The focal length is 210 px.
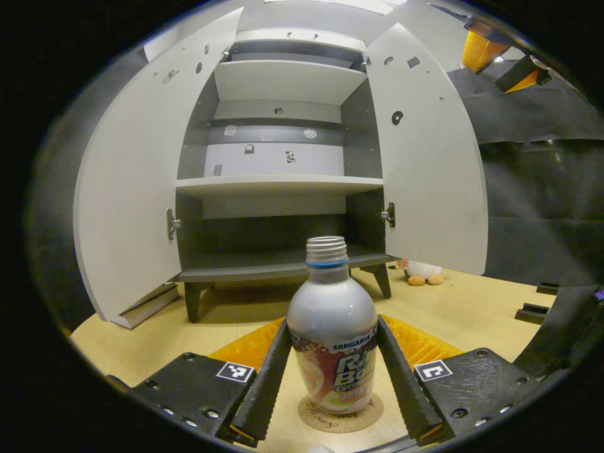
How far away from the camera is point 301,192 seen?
0.52 m

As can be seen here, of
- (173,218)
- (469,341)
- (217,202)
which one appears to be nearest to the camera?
(469,341)

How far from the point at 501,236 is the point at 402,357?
0.98m

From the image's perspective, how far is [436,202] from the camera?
0.27 metres

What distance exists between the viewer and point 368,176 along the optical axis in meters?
0.51

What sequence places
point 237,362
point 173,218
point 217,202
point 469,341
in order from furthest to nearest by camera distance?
1. point 217,202
2. point 173,218
3. point 469,341
4. point 237,362

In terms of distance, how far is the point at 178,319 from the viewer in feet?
1.19

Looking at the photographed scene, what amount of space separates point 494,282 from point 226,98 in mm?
1160

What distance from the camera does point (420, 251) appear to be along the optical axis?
1.036ft

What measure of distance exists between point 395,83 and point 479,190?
0.35m

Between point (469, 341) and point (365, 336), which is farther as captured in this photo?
point (469, 341)

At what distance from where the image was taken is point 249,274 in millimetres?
364

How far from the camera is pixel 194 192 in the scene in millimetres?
396

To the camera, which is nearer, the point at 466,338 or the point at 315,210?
the point at 466,338

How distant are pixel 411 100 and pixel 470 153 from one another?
196 mm

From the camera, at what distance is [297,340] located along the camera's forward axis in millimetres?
104

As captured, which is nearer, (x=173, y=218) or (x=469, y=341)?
(x=469, y=341)

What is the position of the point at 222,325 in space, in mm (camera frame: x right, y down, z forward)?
(-179, 233, 357)

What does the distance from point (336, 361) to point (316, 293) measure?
50mm

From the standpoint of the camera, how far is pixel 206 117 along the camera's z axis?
0.48 meters

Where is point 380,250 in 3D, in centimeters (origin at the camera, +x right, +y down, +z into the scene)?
(18.7, 6.5, 45.3)

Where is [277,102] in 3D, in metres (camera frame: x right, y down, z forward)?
(-0.116, -0.530, 0.625)

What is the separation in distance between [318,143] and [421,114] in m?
0.44
